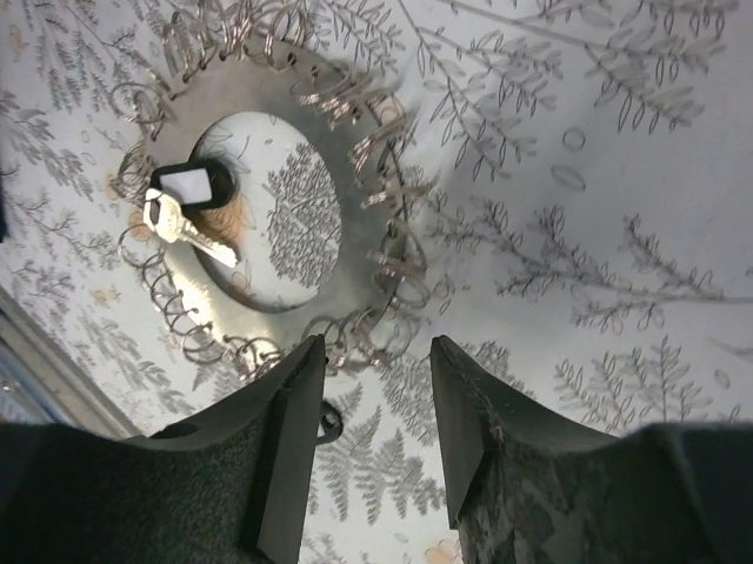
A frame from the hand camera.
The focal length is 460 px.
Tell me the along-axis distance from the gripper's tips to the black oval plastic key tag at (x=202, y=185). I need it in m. about 0.084 meters
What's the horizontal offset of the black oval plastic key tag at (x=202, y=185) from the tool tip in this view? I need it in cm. left by 7.8 centimeters
